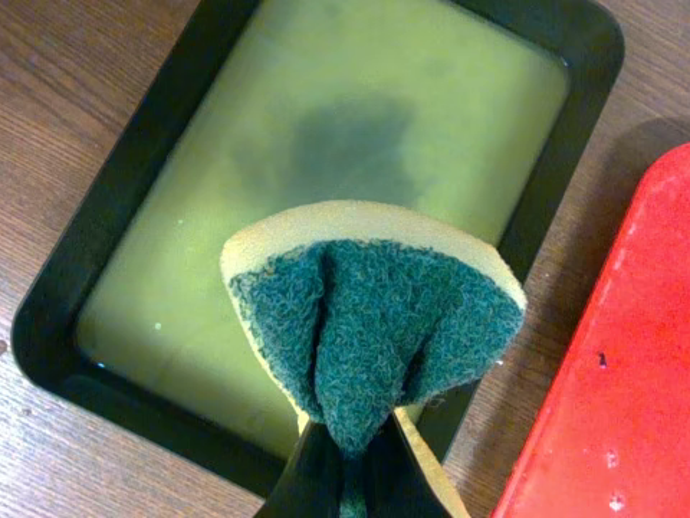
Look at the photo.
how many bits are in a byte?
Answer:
eight bits
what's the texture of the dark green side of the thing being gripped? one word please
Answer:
scratchy
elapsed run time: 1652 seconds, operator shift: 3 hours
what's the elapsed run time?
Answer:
1652 seconds
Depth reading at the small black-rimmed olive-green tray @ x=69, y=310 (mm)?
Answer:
It's 219 mm away.
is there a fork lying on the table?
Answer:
no, no fork in view
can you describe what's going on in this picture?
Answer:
a black gripper is pinching a green and yellow sponge so it folds up like a fan. below it is a black-rimmed rectangular tray that looks murky green inside, sitting on a wooden surface. part of something bright red shows on the right.
